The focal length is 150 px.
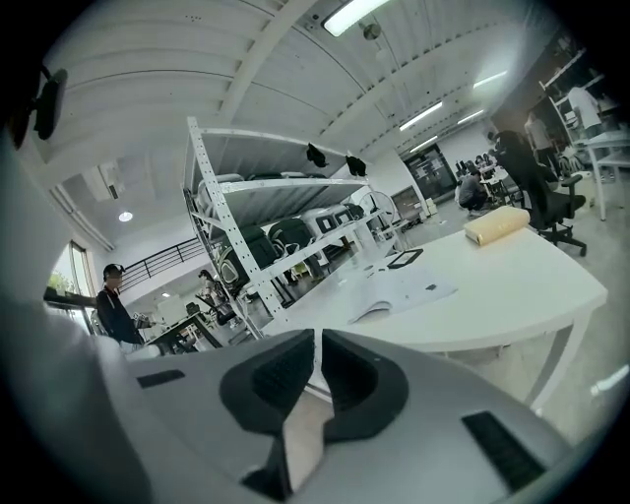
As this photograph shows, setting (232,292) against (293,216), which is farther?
(293,216)

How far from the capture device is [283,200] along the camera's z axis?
3.542ft

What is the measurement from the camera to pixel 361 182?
169.0 cm

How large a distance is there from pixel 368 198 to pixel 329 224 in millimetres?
1966

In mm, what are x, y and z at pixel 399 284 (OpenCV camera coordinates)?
(272, 99, 456)

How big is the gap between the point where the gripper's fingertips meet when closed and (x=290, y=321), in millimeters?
527

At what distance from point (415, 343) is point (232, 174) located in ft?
3.674

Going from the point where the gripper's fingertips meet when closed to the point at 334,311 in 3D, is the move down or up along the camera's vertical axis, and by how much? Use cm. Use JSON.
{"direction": "down", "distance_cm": 16.3}

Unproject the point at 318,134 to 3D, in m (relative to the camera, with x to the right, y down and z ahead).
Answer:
(0.011, -2.344, 2.403)

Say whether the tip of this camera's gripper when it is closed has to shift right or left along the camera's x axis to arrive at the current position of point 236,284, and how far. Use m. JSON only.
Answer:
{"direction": "left", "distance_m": 0.403}

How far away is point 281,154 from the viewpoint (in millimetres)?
1090

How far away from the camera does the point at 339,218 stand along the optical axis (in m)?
1.368

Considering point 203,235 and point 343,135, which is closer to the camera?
point 203,235

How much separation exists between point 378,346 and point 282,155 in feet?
4.654

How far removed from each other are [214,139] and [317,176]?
95.2cm

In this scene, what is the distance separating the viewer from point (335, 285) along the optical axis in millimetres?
1252

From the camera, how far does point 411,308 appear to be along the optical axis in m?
0.322

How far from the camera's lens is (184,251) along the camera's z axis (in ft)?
14.215

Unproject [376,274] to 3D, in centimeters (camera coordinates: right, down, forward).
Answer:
(27.6, 8.8, 66.8)

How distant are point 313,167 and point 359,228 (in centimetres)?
117.9

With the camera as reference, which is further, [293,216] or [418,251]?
[293,216]

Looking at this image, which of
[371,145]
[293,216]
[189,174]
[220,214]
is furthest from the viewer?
[371,145]

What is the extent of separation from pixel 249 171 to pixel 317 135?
2.167 metres

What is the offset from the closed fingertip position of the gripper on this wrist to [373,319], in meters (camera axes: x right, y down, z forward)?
(0.161, 0.124, 0.272)

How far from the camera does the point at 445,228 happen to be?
263.8 centimetres

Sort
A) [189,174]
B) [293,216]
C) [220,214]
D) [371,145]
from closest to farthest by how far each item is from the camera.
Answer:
[220,214], [189,174], [293,216], [371,145]

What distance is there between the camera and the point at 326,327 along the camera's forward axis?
0.467 metres
